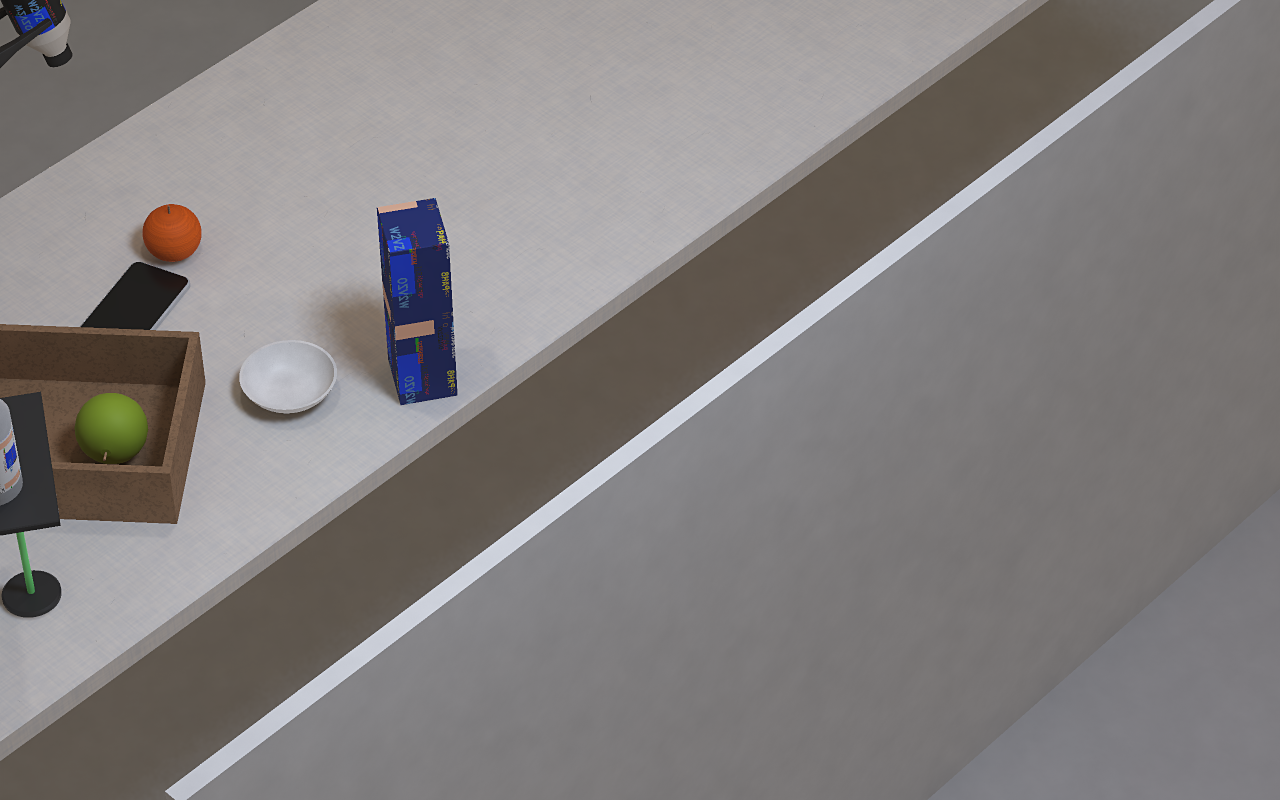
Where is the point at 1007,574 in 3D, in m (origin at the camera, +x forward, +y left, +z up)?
(4.018, -0.425, -0.202)

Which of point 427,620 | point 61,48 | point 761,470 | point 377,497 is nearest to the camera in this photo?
point 427,620

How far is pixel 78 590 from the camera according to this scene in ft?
11.319

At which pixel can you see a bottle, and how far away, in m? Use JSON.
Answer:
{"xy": [49, 37], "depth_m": 3.775}

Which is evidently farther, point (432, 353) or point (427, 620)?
point (432, 353)

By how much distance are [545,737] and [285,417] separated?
18.83 inches

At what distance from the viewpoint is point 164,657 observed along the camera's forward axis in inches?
171.14

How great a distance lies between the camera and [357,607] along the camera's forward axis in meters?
4.404

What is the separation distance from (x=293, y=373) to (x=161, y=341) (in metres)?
0.146

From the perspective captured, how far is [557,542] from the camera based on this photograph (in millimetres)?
3198

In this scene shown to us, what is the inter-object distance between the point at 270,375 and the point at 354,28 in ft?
1.885

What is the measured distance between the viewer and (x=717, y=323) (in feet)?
15.611

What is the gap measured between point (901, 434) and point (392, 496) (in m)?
1.097

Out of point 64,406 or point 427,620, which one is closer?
point 427,620

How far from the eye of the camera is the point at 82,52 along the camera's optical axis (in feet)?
16.919

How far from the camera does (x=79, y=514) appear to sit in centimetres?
351.0

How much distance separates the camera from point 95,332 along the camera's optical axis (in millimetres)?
3596

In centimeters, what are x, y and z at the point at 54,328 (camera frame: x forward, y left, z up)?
(360.0, 60.6, 7.4)
